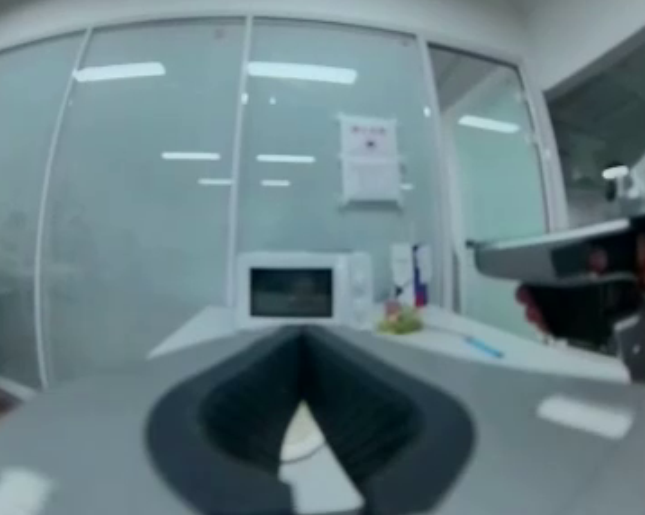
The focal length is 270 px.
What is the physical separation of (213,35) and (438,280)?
6.029 feet

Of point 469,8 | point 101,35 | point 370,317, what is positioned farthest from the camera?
point 469,8

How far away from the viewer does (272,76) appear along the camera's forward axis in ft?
3.897

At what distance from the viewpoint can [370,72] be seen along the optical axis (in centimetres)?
129.0

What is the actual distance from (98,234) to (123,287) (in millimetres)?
288

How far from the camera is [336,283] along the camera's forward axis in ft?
2.773

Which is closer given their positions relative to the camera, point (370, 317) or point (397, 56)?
point (370, 317)

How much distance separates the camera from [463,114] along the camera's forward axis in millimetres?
1753

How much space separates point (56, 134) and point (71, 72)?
0.419m

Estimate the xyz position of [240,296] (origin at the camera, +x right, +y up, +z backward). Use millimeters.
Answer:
(-253, -126, -839)

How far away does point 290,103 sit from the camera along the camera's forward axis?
1213mm

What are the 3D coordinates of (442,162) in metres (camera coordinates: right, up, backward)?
(0.660, 0.488, -1.356)

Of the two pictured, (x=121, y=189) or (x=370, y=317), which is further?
(x=121, y=189)

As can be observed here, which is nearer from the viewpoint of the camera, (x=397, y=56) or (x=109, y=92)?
(x=109, y=92)

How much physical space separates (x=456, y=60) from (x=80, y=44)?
2.587 meters

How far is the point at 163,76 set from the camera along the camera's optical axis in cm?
108.3

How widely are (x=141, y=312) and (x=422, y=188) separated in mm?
1524

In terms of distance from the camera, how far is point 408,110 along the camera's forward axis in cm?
133.9

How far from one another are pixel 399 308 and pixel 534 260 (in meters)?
0.774

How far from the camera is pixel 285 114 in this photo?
121.1cm

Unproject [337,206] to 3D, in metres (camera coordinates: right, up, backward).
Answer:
(0.075, 0.242, -1.281)

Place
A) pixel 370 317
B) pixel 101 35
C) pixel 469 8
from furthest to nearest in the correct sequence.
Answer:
pixel 469 8, pixel 101 35, pixel 370 317

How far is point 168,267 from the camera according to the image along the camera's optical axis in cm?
115.1
